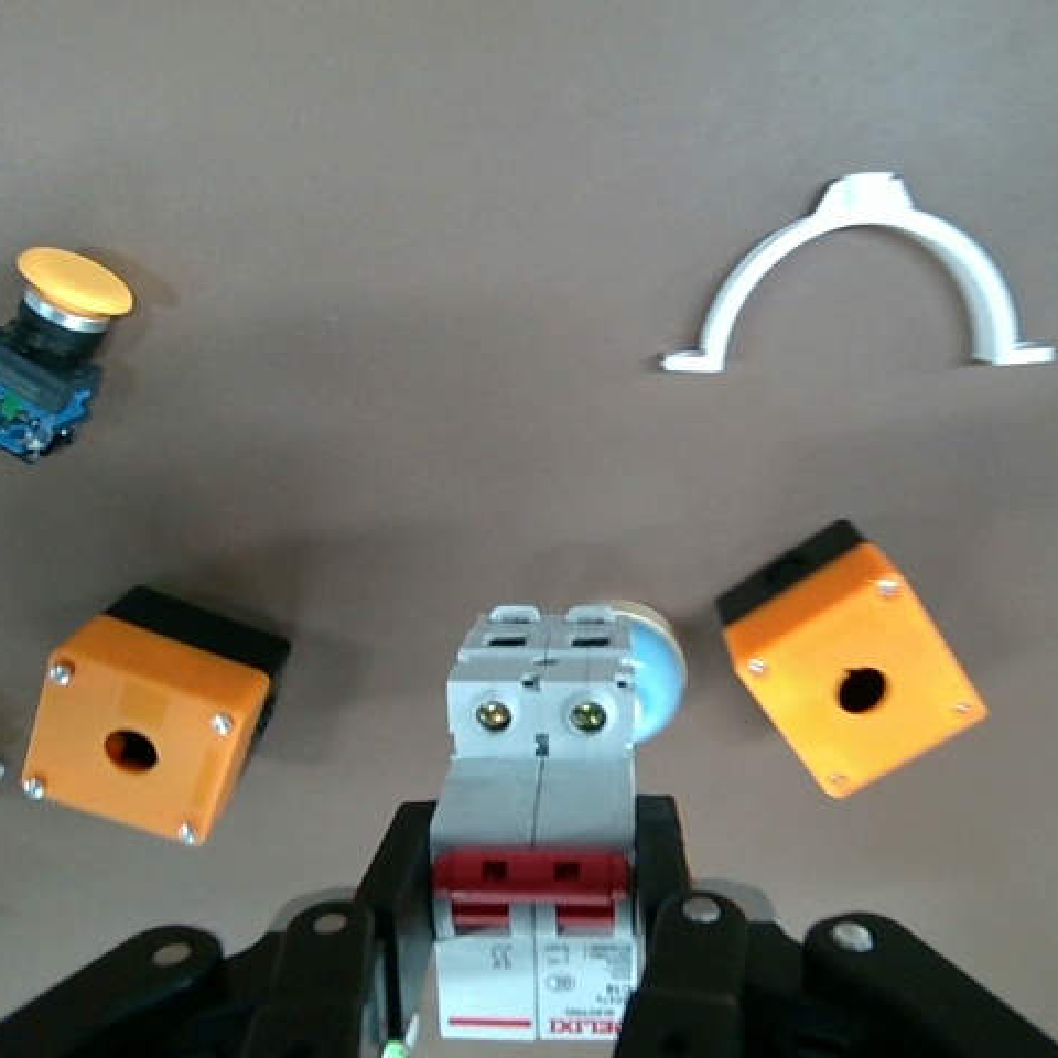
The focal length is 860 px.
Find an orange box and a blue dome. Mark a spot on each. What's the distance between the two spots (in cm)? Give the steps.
Orange box: pixel (851, 657), depth ~ 33.1 cm
Blue dome: pixel (657, 657), depth ~ 37.0 cm
Gap in the image plane ~ 7.3 cm
Depth gap = 37.0 - 33.1 = 3.9 cm
Total distance = sqrt(gap in the image plane**2 + depth gap**2) = sqrt(7.3**2 + 3.9**2) = 8.3 cm
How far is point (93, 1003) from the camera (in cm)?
9.8
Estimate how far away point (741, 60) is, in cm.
31.4
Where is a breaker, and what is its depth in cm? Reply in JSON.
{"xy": [545, 871], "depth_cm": 13.8}
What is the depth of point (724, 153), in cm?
32.6
